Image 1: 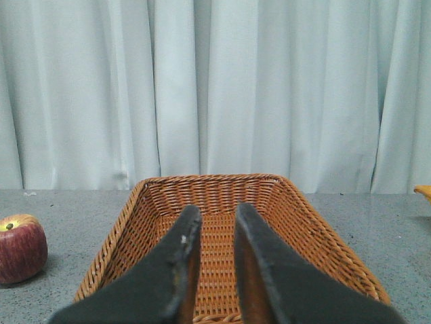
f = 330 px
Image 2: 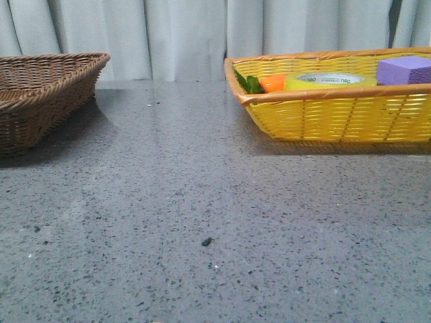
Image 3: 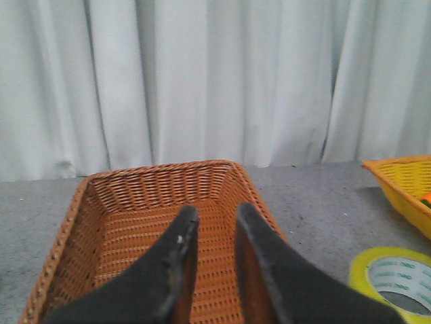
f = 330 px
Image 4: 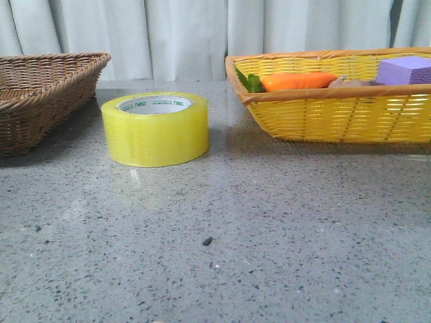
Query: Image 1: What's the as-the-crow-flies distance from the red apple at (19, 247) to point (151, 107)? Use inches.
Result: approx. 13.6 inches
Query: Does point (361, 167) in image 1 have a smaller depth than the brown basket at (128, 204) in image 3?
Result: no
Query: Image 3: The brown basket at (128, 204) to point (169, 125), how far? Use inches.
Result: approx. 6.9 inches
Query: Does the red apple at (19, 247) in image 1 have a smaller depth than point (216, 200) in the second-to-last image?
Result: yes
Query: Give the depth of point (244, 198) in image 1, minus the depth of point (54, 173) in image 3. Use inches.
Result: -3.5 inches
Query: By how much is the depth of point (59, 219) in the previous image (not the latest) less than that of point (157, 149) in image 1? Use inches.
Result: 5.7 inches
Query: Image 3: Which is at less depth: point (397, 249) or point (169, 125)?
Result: point (397, 249)
